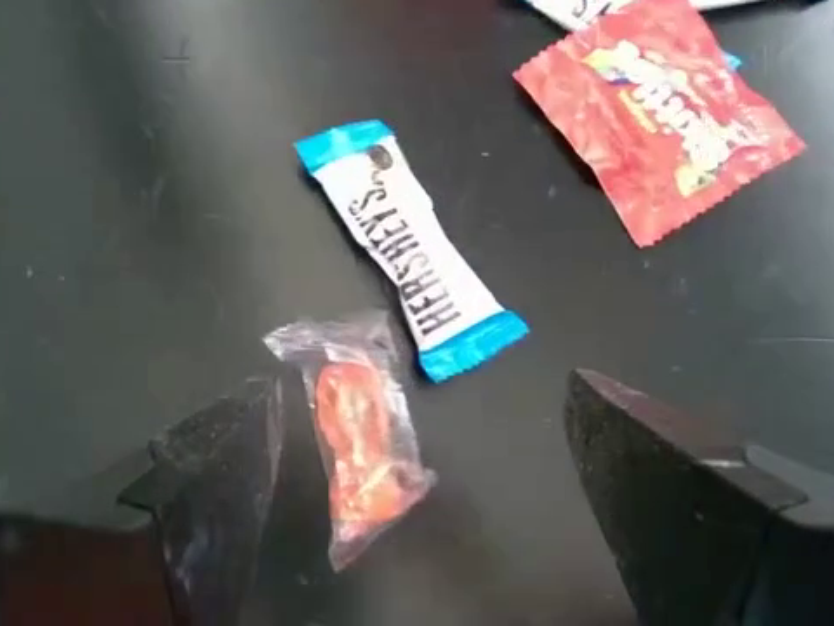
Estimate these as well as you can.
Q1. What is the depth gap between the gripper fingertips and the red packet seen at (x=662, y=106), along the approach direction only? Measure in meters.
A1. 0.128m

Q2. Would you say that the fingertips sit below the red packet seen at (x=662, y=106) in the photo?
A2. yes

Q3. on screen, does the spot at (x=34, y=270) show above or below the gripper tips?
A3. above

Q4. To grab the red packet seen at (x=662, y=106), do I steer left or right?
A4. right

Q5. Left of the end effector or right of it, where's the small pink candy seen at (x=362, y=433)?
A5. left

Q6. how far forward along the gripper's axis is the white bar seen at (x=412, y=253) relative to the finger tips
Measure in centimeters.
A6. 8.3cm

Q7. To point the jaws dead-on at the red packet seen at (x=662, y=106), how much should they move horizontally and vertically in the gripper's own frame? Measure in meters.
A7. 0.099m to the right and 0.053m up

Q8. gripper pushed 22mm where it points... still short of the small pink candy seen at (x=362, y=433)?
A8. yes

